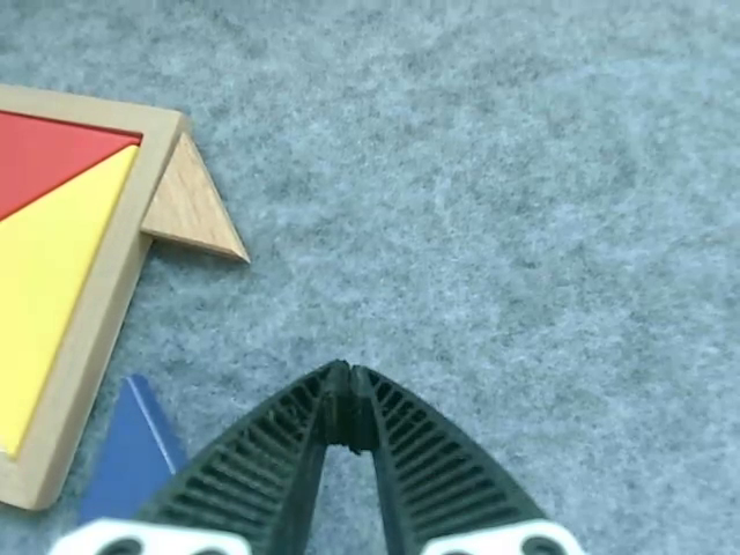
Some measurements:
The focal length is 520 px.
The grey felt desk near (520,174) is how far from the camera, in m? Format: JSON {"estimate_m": 0.155}
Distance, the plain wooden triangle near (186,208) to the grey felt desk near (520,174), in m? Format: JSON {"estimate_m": 0.100}
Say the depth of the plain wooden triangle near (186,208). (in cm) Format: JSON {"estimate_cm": 15.5}
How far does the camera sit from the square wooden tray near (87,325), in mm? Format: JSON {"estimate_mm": 150}
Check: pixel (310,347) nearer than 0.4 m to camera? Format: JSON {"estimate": true}
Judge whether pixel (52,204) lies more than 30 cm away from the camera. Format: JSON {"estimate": false}
